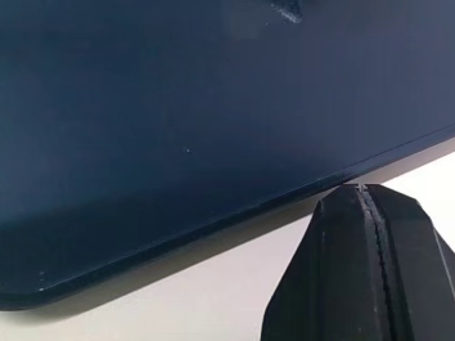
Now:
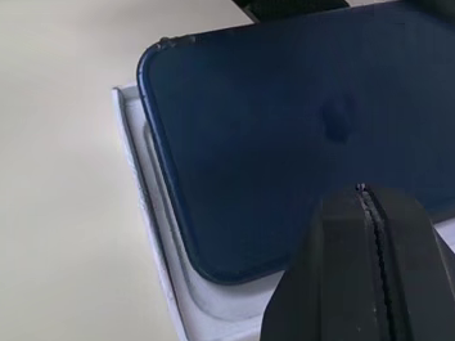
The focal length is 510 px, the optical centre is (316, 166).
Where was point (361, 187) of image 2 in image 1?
on the gripper
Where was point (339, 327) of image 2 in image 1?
on the gripper
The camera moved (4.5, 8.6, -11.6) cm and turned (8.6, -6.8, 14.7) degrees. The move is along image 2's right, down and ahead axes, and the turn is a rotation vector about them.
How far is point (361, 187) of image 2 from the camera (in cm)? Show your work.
In image 1: it moves with the camera, so can't triangulate
Depth ~ 9.1 cm
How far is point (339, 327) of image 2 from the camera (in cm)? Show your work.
In image 1: it moves with the camera, so can't triangulate
Depth ~ 6.0 cm
